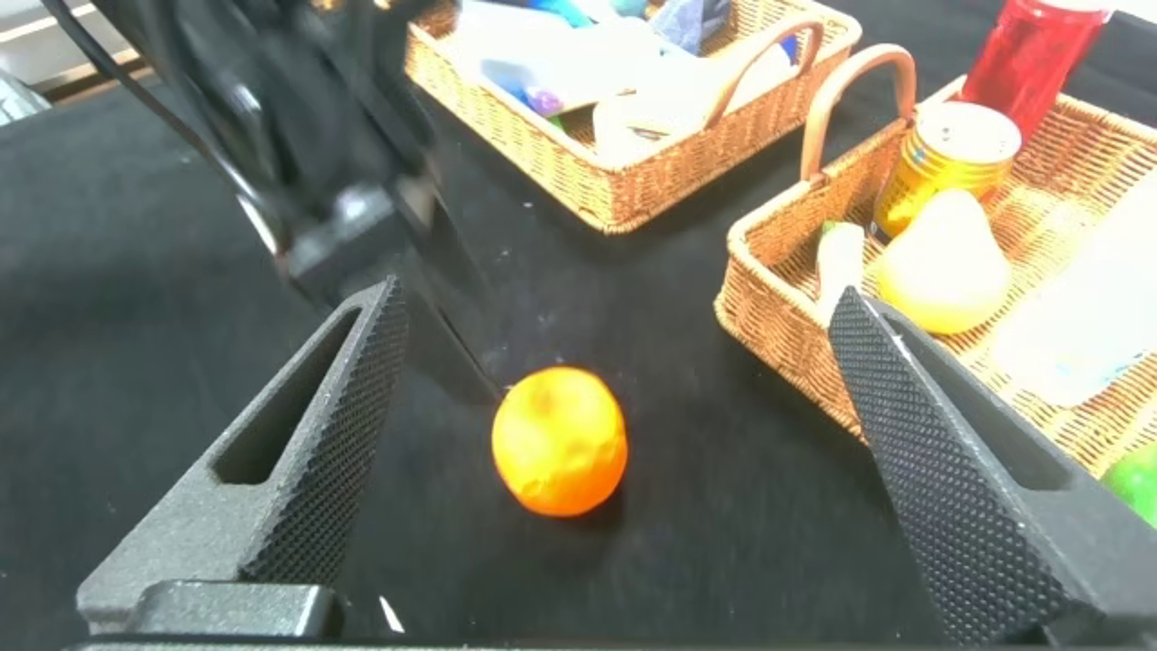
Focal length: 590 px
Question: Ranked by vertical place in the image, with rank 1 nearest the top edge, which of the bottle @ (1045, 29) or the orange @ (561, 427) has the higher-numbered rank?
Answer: the orange

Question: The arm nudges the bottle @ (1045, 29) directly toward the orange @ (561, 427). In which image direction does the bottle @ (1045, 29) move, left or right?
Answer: left

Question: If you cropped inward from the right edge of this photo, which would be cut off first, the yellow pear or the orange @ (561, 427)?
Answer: the yellow pear

